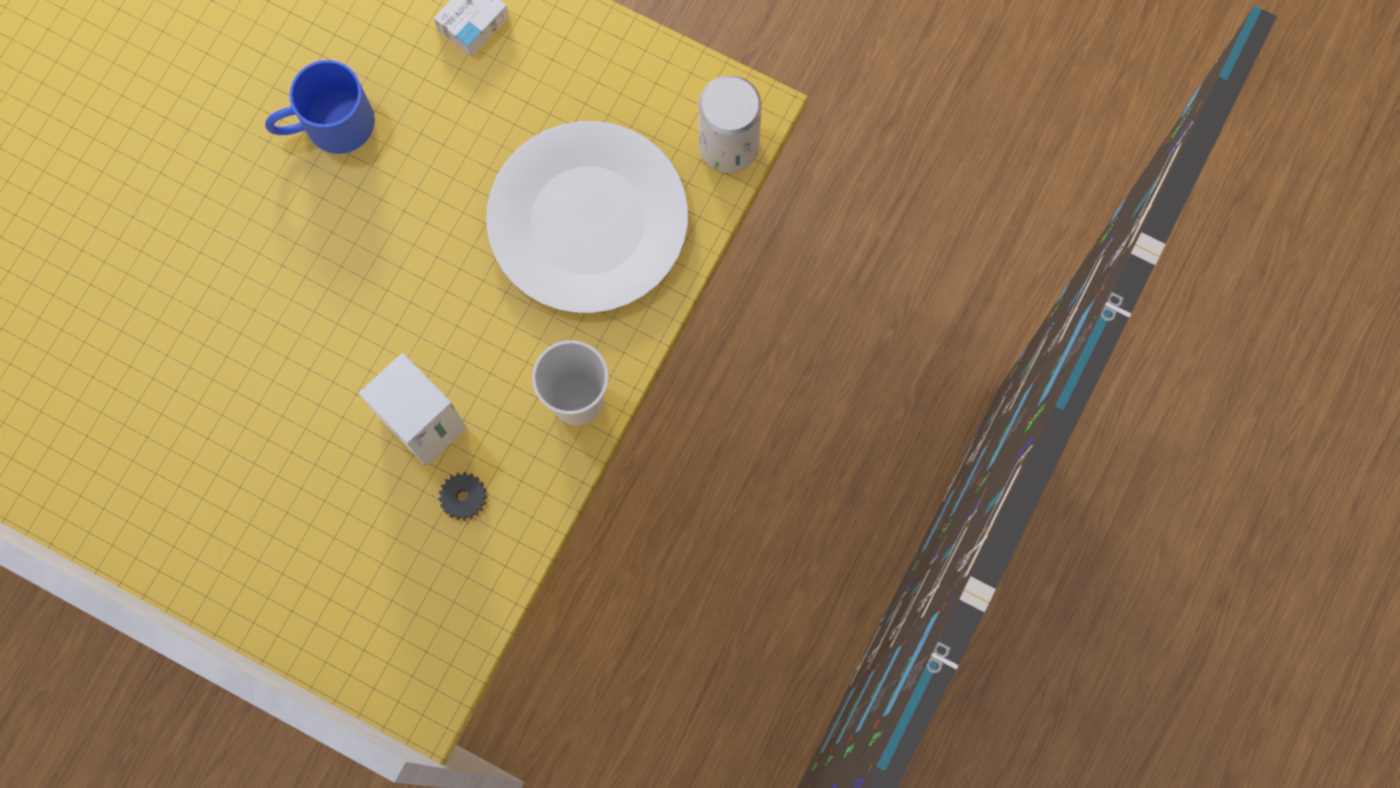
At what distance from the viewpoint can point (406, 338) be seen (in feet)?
6.312

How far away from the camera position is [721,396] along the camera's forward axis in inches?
104.98

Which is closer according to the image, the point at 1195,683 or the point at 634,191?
the point at 634,191

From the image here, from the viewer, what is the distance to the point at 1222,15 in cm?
280.0

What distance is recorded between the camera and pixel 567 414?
1.797 metres

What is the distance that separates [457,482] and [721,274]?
921mm

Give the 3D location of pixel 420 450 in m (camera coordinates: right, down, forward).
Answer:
(-0.285, 0.058, 1.829)

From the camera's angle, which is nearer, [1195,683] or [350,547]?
[350,547]

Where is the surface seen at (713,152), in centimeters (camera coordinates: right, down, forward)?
(1.4, -25.7, 191.1)

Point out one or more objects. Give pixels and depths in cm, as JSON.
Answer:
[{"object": "cup", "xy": [571, 381], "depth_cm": 190.7}, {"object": "plate", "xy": [587, 216], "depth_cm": 195.0}]

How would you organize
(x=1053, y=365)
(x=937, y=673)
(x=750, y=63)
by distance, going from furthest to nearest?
(x=750, y=63), (x=1053, y=365), (x=937, y=673)

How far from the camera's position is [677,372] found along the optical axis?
267.5 cm

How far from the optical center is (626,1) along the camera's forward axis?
9.229 feet

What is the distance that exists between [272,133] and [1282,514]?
1548mm

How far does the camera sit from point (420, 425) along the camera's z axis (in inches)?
70.02

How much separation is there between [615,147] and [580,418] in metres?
0.318

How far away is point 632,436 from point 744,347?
8.45 inches

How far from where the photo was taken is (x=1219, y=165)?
9.001 ft
